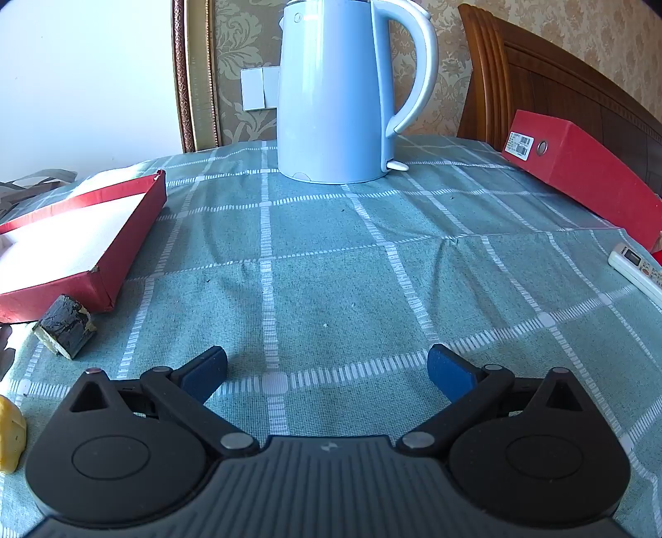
Compute the depth of the point at x=476, y=436 in camera coordinates. In millimetres, please.
Answer: 53 mm.
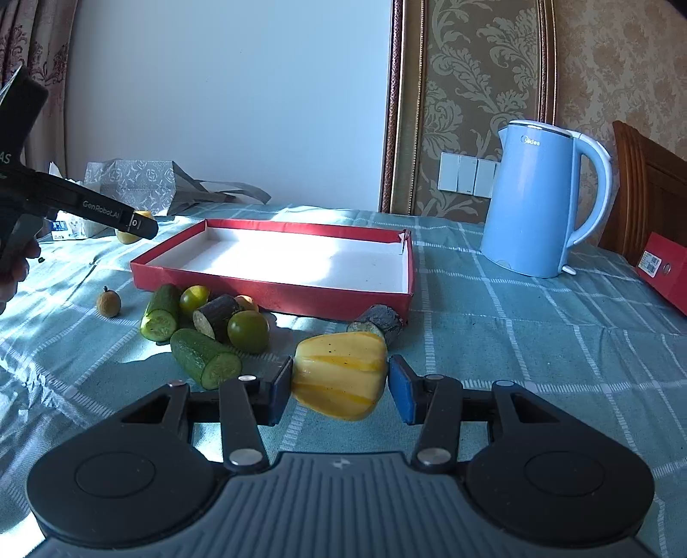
Compute the depth of the point at x=123, y=272 in camera coordinates. In millimetres, please.
Answer: 372 mm.
